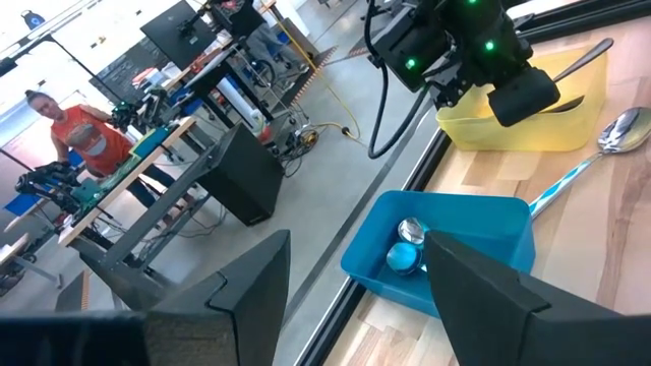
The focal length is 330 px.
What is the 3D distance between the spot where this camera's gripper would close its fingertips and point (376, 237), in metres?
0.328

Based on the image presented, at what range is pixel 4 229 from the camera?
451.5 cm

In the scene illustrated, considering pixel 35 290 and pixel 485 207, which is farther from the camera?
pixel 35 290

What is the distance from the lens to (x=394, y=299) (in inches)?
15.04

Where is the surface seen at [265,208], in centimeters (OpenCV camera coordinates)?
(-46.4, 17.1, 245.5)

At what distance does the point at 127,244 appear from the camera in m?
2.506

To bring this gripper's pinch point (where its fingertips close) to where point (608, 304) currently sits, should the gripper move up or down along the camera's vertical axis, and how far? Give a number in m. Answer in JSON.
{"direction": "down", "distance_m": 0.080}

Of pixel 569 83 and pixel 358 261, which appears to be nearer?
pixel 358 261

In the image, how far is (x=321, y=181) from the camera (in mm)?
2429

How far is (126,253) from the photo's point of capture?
8.271 ft

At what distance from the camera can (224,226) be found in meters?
2.818

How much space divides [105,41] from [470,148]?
200.47 inches

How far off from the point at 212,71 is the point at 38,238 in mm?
3966

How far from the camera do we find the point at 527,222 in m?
0.298

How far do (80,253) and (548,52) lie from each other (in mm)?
2838

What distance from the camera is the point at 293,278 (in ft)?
6.180

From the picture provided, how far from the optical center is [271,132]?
11.306 ft

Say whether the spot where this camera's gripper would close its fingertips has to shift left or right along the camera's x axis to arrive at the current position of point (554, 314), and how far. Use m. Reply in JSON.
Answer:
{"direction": "right", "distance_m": 0.029}

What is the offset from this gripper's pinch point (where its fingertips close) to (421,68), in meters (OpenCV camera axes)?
(0.091, -0.147, 0.248)

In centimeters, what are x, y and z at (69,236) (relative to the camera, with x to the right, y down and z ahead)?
(-173.9, 33.9, 219.0)

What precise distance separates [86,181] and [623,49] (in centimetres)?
320.6

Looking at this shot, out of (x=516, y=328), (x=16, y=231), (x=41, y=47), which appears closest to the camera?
(x=516, y=328)

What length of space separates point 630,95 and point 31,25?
552.0 centimetres

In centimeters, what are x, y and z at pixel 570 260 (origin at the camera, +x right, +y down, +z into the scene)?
(23.2, 7.2, 31.3)

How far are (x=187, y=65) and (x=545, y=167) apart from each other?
2.948 m

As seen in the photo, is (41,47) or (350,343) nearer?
(350,343)

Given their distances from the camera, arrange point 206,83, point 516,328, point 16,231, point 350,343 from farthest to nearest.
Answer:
1. point 16,231
2. point 206,83
3. point 350,343
4. point 516,328
